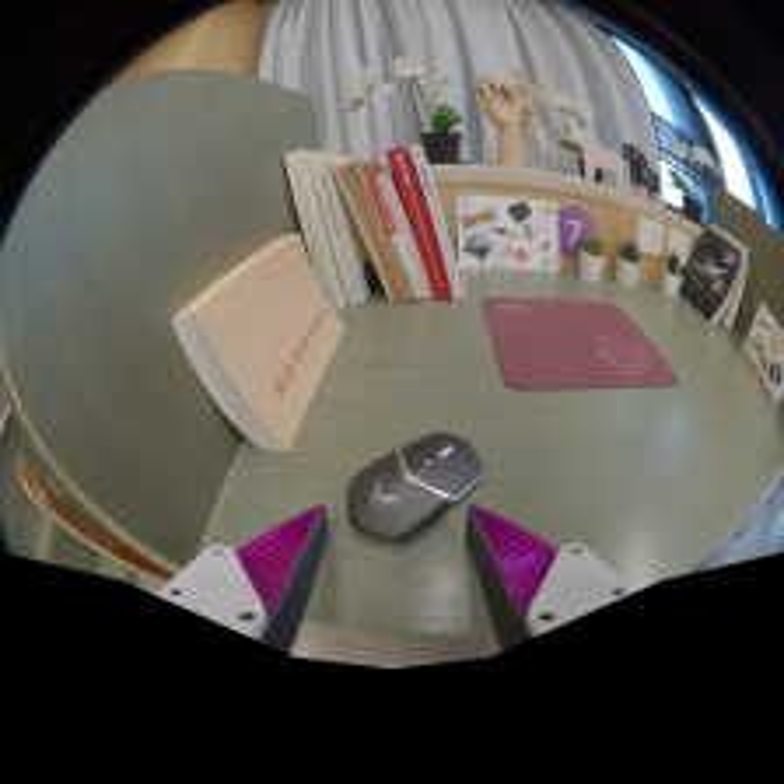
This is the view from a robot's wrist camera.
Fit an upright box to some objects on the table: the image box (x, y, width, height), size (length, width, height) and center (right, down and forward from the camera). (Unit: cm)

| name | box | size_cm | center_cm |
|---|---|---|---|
| black computer mouse | [346, 434, 137, 105] | [10.1, 5.4, 3.0] | [1.7, 7.0, 21.1] |

